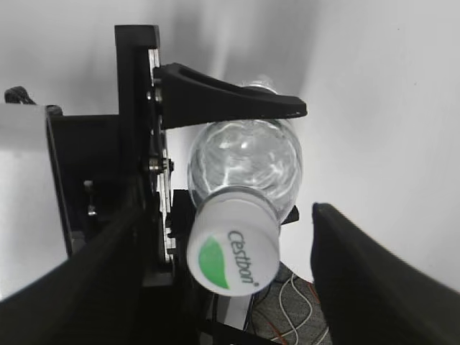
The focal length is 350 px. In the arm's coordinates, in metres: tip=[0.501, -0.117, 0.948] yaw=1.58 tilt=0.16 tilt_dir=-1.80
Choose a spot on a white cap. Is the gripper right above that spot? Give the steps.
White cap: pixel (233, 242)
Spot straight below the gripper: (228, 233)
Gap right in the image ≈ 0.003 m
Gap up in the image ≈ 0.003 m
Image right, in the arm's axes = (cos(yaw), sin(yaw)) = (cos(1.58), sin(1.58)) = (-0.009, 1.000)
Image up, in the arm's axes = (-sin(yaw), cos(yaw)) = (-1.000, -0.009)
Move = gap right × image right + gap up × image up = 0.003 × (-0.009, 1.000) + 0.003 × (-1.000, -0.009) = (-0.003, 0.003) m
Target = tip + move = (0.501, -0.117) + (-0.003, 0.003) = (0.498, -0.114) m
Distance to move = √((-0.003)² + 0.003²) = 0.004 m
Lined up (within 0.02 m)? 0.004 < 0.02, so yes
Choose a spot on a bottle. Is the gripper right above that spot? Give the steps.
Bottle: pixel (245, 163)
Spot straight below the gripper: (228, 233)
Gap right in the image ≈ 0.001 m
Gap up in the image ≈ 0.008 m
Image right, in the arm's axes = (cos(yaw), sin(yaw)) = (cos(1.58), sin(1.58)) = (-0.009, 1.000)
Image up, in the arm's axes = (-sin(yaw), cos(yaw)) = (-1.000, -0.009)
Move = gap right × image right + gap up × image up = 0.001 × (-0.009, 1.000) + 0.008 × (-1.000, -0.009) = (-0.008, 0.001) m
Target = tip + move = (0.501, -0.117) + (-0.008, 0.001) = (0.493, -0.116) m
Distance to move = √((-0.008)² + 0.001²) = 0.008 m
Lined up (within 0.02 m)? 0.008 < 0.02, so yes
